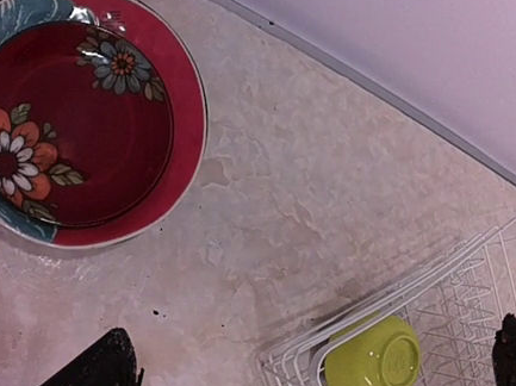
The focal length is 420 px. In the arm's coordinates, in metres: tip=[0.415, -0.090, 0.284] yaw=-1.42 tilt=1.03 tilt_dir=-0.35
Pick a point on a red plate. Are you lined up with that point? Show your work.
Red plate: pixel (73, 113)
Spot straight below the gripper: (102, 314)
Gap right in the picture: about -0.049 m
Gap up in the picture: about 0.142 m
Picture right, in the arm's axes = (cos(yaw), sin(yaw)) = (cos(-1.42), sin(-1.42)) = (0.150, -0.989)
Picture up, in the arm's axes = (-sin(yaw), cos(yaw)) = (0.989, 0.150)
Move = gap right * picture right + gap up * picture up = -0.049 * (0.150, -0.989) + 0.142 * (0.989, 0.150) = (0.133, 0.070) m
Goal = tip + move = (0.415, -0.090) + (0.133, 0.070) = (0.548, -0.020) m
Length of the move = sqrt(0.133^2 + 0.070^2) = 0.150 m
Lined up (within 0.02 m)? 0.150 >= 0.02, so no
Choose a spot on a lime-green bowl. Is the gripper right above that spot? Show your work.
Lime-green bowl: pixel (372, 369)
Spot straight below the gripper: (102, 314)
Gap right in the picture: about 0.228 m
Gap up in the picture: about -0.050 m
Picture right, in the arm's axes = (cos(yaw), sin(yaw)) = (cos(-1.42), sin(-1.42)) = (0.150, -0.989)
Picture up, in the arm's axes = (-sin(yaw), cos(yaw)) = (0.989, 0.150)
Move = gap right * picture right + gap up * picture up = 0.228 * (0.150, -0.989) + (-0.050) * (0.989, 0.150) = (-0.015, -0.233) m
Goal = tip + move = (0.415, -0.090) + (-0.015, -0.233) = (0.400, -0.323) m
Length of the move = sqrt((-0.015)^2 + (-0.233)^2) = 0.233 m
Lined up (within 0.02 m)? 0.233 >= 0.02, so no
